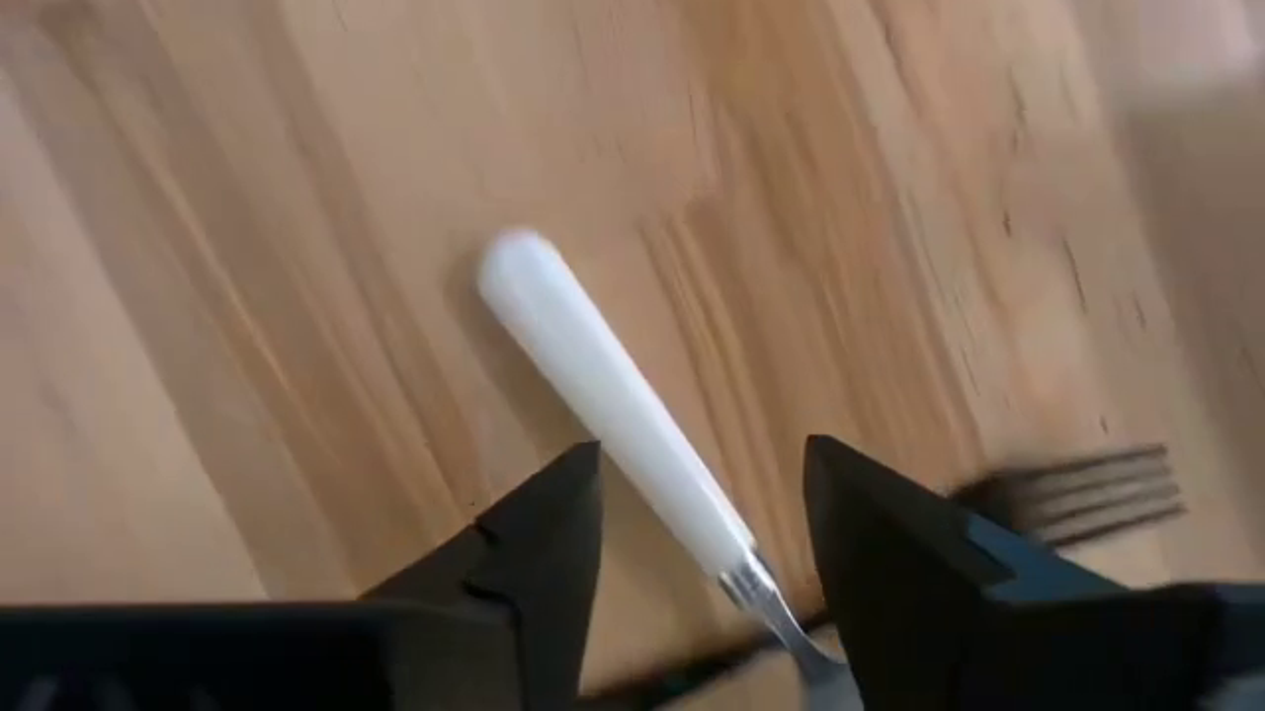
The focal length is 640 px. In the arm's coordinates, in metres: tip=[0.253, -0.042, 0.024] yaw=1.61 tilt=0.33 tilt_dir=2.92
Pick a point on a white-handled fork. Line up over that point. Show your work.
White-handled fork: pixel (615, 403)
Spot straight below the gripper: (681, 437)
Offset right in the picture ≈ -0.015 m
Offset up in the picture ≈ 0.008 m
Picture right, in the arm's axes = (cos(yaw), sin(yaw)) = (cos(1.61), sin(1.61)) = (-0.039, 0.999)
Picture up, in the arm's axes = (-sin(yaw), cos(yaw)) = (-0.999, -0.039)
Move = offset right × picture right + offset up × picture up = -0.015 × (-0.039, 0.999) + 0.008 × (-0.999, -0.039) = (-0.007, -0.015) m
New position = tip + move = (0.253, -0.042) + (-0.007, -0.015) = (0.246, -0.057) m
Length of the move = √((-0.007)² + (-0.015)²) = 0.017 m
Lined up to begin with (within 0.02 m)? 0.017 < 0.02, so yes
